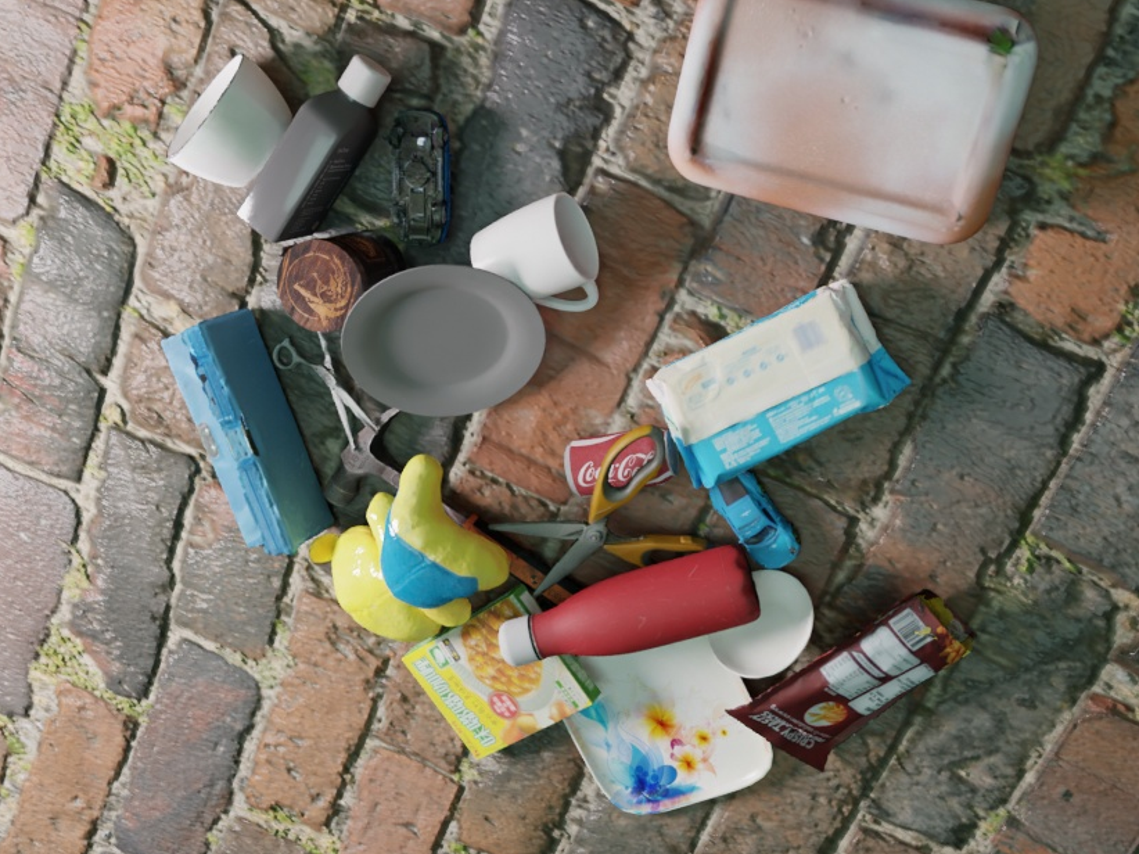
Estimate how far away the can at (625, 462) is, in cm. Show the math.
Endpoints: (564, 472), (674, 452)
True size ≈ 10.2 cm
Apparent size = √((674 − 564)² + (472 − 452)²) = 112 px
Focal length ≈ 1270 px
Depth = focal length × true size / apparent size = 1270 × 10.2 / 112 = 115.7 cm
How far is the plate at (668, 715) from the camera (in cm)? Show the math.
Endpoints: (578, 749), (750, 696)
True size ≈ 17.6 cm
Apparent size = √((750 − 578)² + (749 − 696)²) = 180 px
Depth = focal length × true size / apparent size = 1270 × 17.6 / 180 = 124.2 cm
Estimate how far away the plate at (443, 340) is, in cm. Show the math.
Endpoints: (339, 341), (545, 340)
True size ≈ 18.3 cm
Apparent size = √((545 − 339)² + (341 − 340)²) = 206 px
Depth = focal length × true size / apparent size = 1270 × 18.3 / 206 = 112.8 cm
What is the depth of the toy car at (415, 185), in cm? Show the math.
Endpoints: (416, 108), (424, 245)
True size ≈ 12.2 cm
Apparent size = √((424 − 416)² + (245 − 108)²) = 137 px
Depth = focal length × true size / apparent size = 1270 × 12.2 / 137 = 113.1 cm
